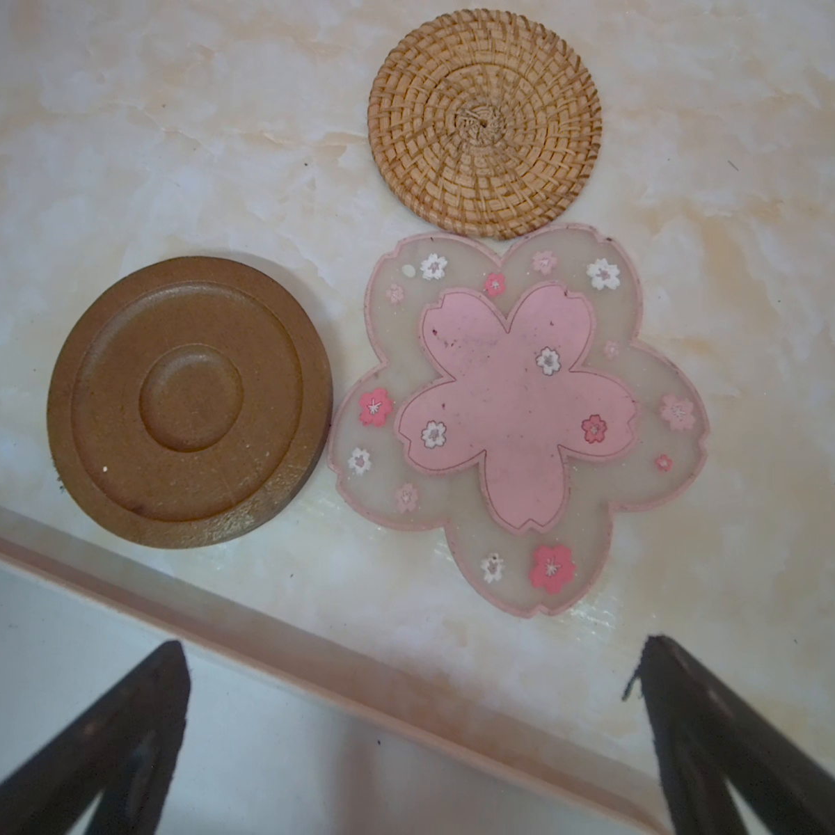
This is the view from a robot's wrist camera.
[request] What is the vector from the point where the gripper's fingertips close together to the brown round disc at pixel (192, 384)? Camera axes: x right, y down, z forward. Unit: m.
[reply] -0.090, -0.059, 0.096
